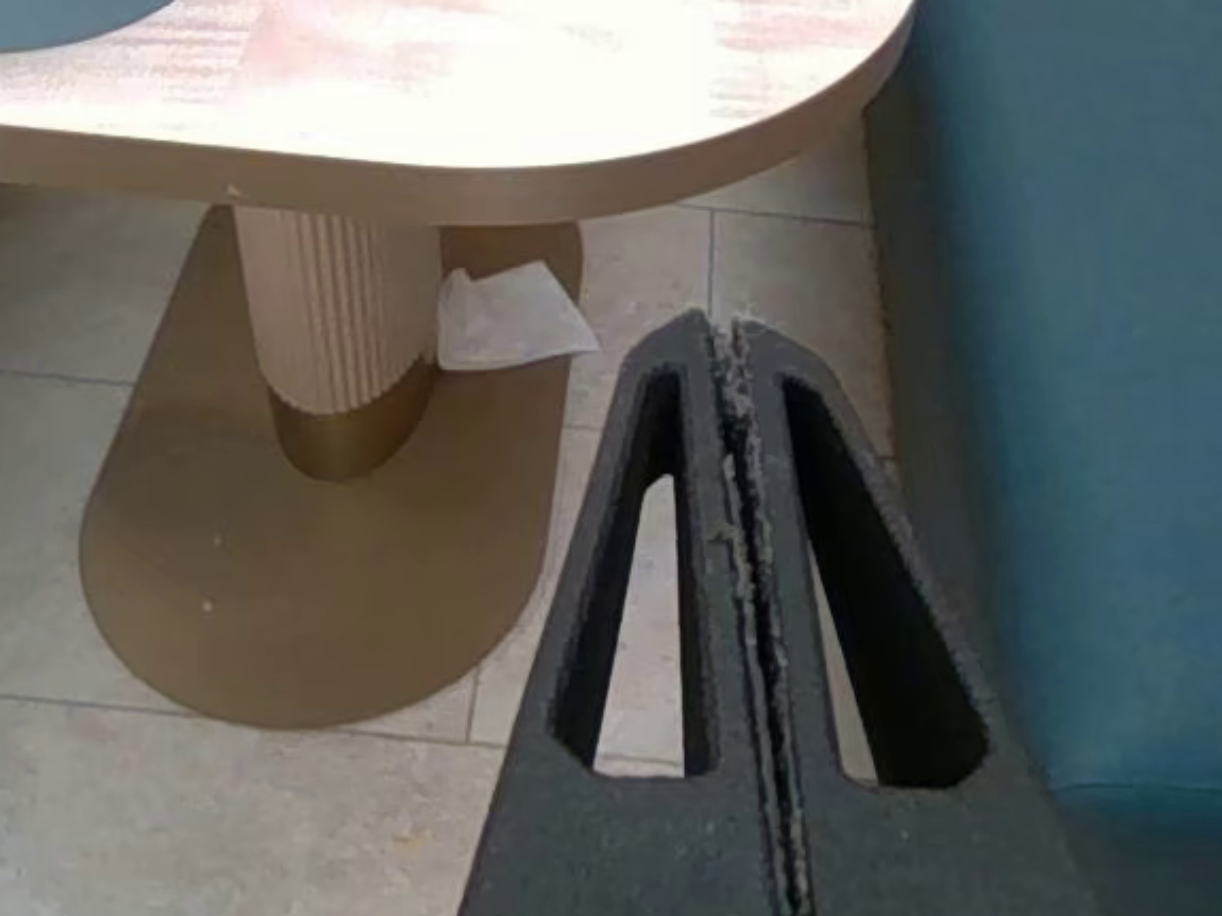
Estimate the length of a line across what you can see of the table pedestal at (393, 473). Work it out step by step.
Real size ≈ 37.8 cm
Endpoints: (113, 442), (551, 491)
Size in the image = √((551 - 113)² + (491 - 442)²) = 441 px
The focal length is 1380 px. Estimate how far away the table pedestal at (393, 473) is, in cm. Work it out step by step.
Distance = focal length × real size / size in the image = 1380 × 37.8 / 441 = 118.3 cm
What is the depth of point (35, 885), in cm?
93.4
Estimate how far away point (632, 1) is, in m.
0.41
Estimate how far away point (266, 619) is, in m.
1.08
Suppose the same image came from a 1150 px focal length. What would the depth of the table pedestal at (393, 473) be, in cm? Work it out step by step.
Distance = focal length × real size / size in the image = 1150 × 37.8 / 441 = 98.6 cm
